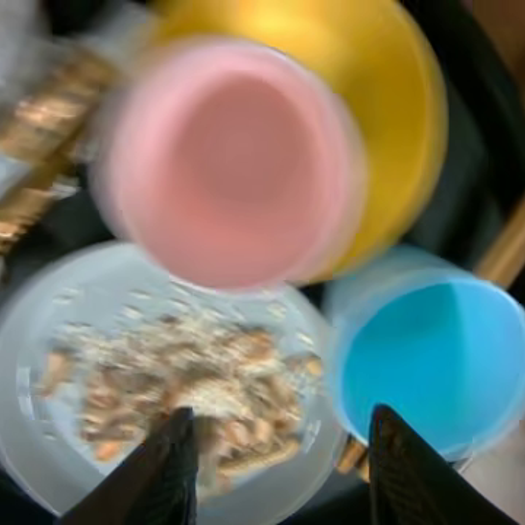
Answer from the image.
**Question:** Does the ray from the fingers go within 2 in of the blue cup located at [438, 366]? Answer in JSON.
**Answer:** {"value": false}

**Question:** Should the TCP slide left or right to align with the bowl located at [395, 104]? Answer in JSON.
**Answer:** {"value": "right"}

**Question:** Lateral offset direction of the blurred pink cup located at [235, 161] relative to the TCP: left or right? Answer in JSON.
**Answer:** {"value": "left"}

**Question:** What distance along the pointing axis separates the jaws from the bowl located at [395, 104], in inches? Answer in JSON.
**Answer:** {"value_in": 5.1}

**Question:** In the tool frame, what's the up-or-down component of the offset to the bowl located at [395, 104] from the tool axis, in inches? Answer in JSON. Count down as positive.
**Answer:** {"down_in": -1.8}

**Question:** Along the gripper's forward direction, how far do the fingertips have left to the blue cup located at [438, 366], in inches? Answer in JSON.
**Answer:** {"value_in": 4.2}

